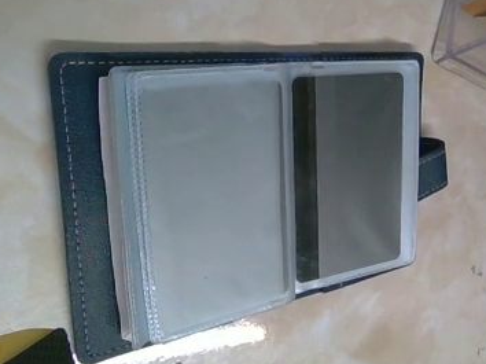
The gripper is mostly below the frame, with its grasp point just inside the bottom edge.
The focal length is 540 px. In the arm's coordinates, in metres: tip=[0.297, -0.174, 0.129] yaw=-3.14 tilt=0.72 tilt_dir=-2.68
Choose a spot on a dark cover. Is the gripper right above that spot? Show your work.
Dark cover: pixel (76, 186)
Going straight down, the gripper lands at: (125, 227)
Offset right in the image ≈ -0.013 m
Offset up in the image ≈ 0.014 m
Image right, in the arm's axes = (cos(yaw), sin(yaw)) = (cos(-3.14), sin(-3.14)) = (-1.000, -0.002)
Image up, in the arm's axes = (-sin(yaw), cos(yaw)) = (0.002, -1.000)
Move = offset right × image right + offset up × image up = -0.013 × (-1.000, -0.002) + 0.014 × (0.002, -1.000) = (0.013, -0.014) m
New position = tip + move = (0.297, -0.174) + (0.013, -0.014) = (0.310, -0.188) m
Length of the move = √(0.013² + (-0.014)²) = 0.019 m
Lined up (within 0.02 m)? 0.019 < 0.02, so yes
